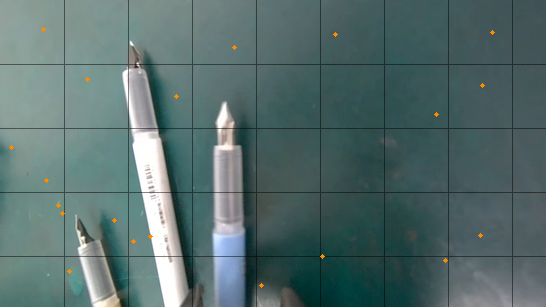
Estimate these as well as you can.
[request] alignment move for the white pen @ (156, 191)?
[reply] 3.6 cm left, 2.2 cm up
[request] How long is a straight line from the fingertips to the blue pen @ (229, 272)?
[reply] 1.0 cm
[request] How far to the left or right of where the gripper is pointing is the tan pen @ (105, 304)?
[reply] 6.5 cm left
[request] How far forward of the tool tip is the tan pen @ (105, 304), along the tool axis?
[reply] 2.2 cm
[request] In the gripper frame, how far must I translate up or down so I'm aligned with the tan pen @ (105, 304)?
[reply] 3.1 cm down
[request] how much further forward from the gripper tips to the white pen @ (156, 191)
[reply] 3.4 cm
